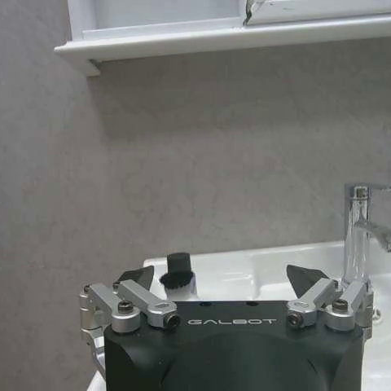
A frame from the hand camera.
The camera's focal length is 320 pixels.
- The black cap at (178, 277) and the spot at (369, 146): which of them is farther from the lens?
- The spot at (369, 146).
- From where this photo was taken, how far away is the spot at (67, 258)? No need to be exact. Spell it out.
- Sixty-five centimetres.
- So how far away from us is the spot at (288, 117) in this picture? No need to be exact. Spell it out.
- Sixty-one centimetres.
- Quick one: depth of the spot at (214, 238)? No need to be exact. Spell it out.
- Sixty-four centimetres.
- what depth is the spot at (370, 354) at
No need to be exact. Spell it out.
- Fifty centimetres.
